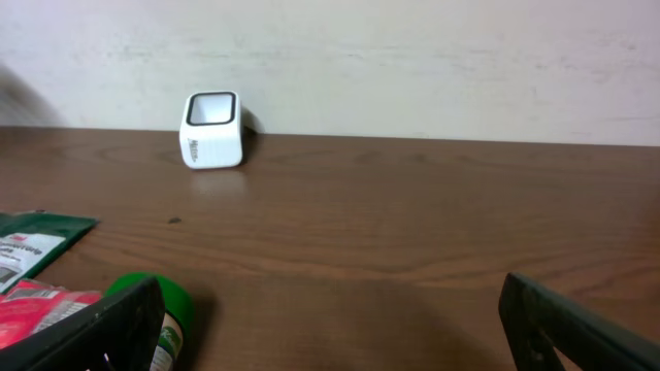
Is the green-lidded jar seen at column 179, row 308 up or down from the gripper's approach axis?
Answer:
Down
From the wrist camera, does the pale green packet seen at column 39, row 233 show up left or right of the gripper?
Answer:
Left
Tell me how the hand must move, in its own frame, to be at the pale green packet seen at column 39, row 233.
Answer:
31.7 cm left, then 12.9 cm down, then 23.4 cm forward
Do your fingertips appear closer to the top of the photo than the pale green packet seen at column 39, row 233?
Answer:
No
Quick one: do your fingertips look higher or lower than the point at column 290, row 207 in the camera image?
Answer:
Lower
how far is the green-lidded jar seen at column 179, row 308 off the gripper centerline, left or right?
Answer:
10.5 cm left
